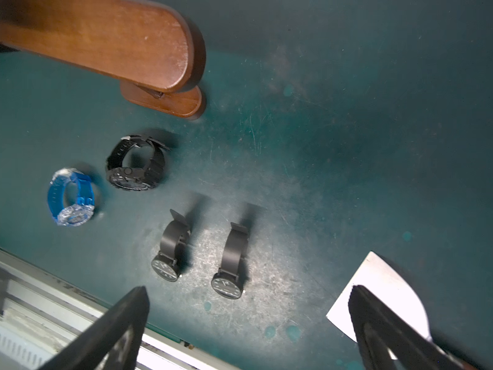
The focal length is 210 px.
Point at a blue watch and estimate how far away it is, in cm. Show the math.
Location: (71, 215)
Endpoints: (71, 168), (71, 225)
Apparent size = 225 - 168 = 57 px
Real size ≈ 7.8 cm
Depth = focal length · real size / apparent size = 210 · 7.8 / 57 = 28.7 cm
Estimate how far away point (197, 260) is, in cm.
28.8
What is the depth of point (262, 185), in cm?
27.3
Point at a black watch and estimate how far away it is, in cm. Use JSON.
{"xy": [176, 235], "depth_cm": 25.6}
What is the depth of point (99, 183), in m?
0.323
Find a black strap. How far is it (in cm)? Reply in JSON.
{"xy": [236, 245], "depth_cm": 24.4}
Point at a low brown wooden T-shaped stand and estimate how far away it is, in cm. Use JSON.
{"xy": [137, 43], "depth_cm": 14.1}
